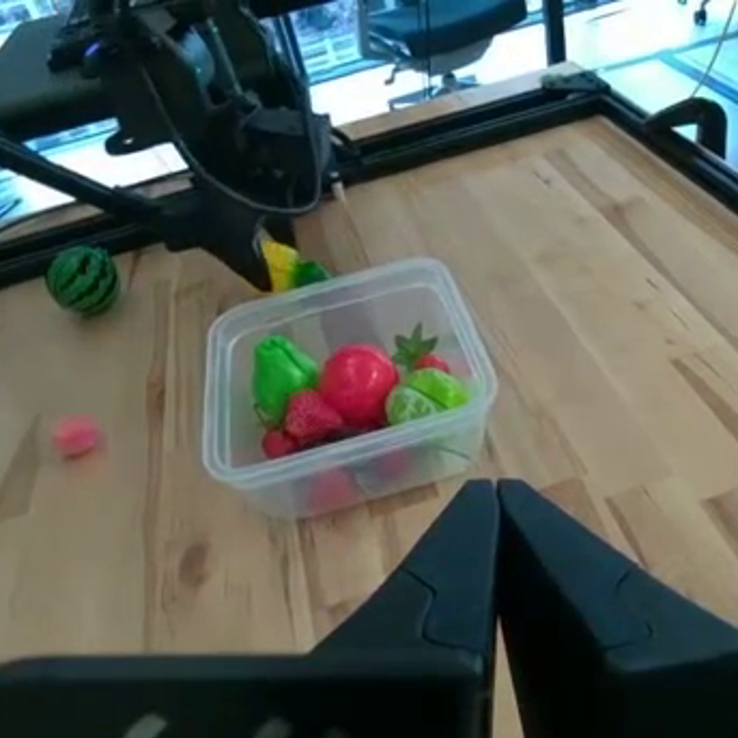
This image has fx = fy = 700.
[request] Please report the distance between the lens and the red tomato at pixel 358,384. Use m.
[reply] About 0.439 metres
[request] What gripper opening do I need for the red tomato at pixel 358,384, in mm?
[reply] About 47 millimetres
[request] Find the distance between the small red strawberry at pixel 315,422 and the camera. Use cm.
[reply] About 44.1 centimetres
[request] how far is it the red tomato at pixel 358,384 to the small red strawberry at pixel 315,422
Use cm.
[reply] About 3.7 centimetres
